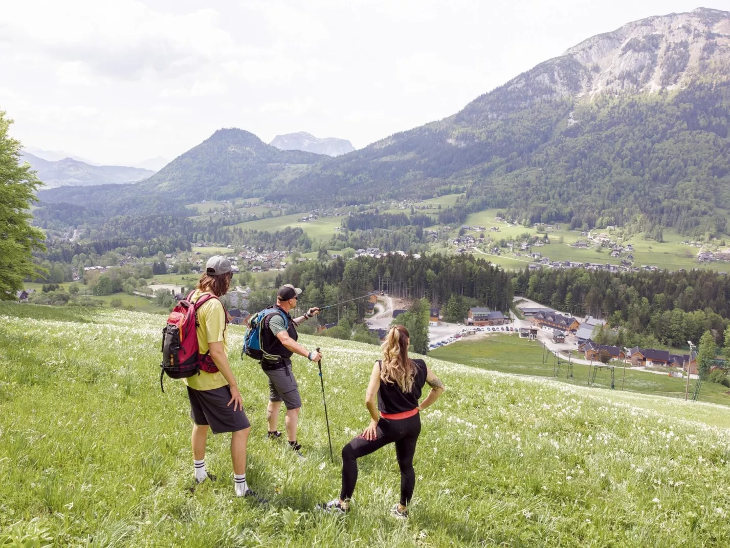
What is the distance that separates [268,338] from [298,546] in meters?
3.95

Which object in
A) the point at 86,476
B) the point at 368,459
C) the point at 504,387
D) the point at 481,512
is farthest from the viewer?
the point at 504,387

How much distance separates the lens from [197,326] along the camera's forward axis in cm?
571

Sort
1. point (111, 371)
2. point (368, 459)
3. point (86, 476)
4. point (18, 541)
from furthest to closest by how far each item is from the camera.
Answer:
point (111, 371)
point (368, 459)
point (86, 476)
point (18, 541)

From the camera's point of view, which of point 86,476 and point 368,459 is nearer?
point 86,476

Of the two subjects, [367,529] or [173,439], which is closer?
[367,529]

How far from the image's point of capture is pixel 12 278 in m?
36.5

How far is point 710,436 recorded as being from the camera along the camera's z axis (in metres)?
11.3

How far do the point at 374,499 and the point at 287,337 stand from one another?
3127mm

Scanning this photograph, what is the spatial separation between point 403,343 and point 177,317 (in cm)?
329

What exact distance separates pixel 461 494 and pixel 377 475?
1.49 meters

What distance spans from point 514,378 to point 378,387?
1684 centimetres

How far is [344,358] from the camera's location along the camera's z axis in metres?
18.6

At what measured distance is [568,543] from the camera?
6.06 metres

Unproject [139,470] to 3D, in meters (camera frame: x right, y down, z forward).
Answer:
(-3.18, 2.79, 5.76)

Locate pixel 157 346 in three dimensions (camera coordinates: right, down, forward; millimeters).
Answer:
(-7461, 2646, 14669)

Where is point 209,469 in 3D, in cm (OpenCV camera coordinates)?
(-240, 305, 631)

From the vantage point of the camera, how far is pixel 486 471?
7774 millimetres

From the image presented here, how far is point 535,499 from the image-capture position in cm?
701

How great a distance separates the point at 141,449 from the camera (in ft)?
20.9

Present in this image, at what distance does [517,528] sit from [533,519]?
58 cm

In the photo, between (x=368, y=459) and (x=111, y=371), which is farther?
(x=111, y=371)

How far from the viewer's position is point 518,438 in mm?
9470
